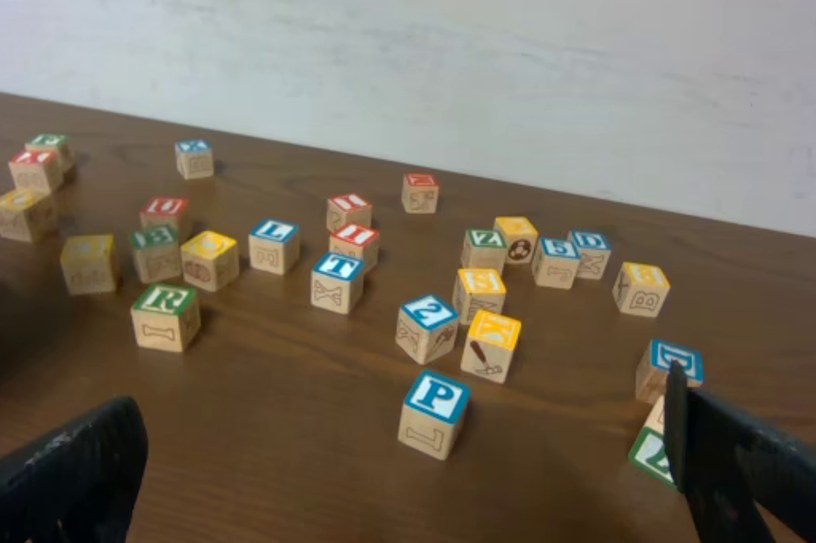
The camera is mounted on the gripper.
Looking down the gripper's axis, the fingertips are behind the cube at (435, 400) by 6 inches.
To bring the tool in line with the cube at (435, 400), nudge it right.
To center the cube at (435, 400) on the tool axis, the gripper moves 1 inch to the right and 5 inches down.
